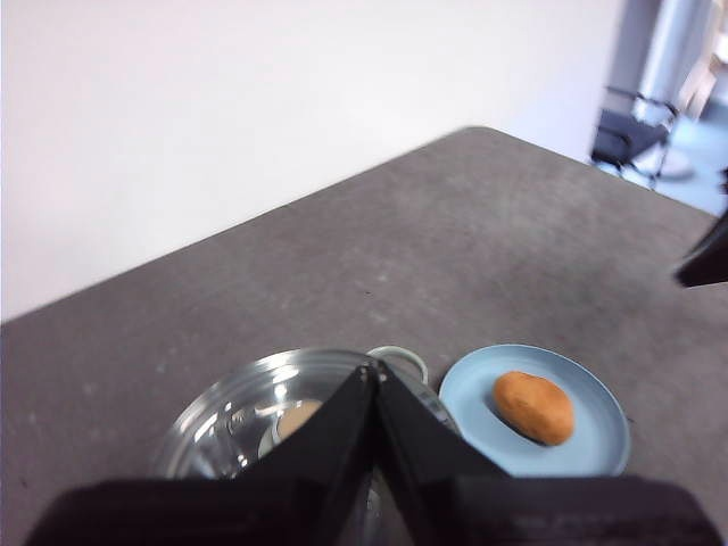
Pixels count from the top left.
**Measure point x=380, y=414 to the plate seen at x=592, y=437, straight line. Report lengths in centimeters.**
54.3 cm

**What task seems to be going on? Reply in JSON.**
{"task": "probably moving the orange-brown object between the blue plate and the metal pot"}

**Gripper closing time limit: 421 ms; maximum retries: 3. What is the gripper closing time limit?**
421 ms

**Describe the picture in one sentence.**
A dark gripper is above a shiny metal pot on a dark grey-brown table, beside a light blue plate holding an orange-brown, potato-like object.

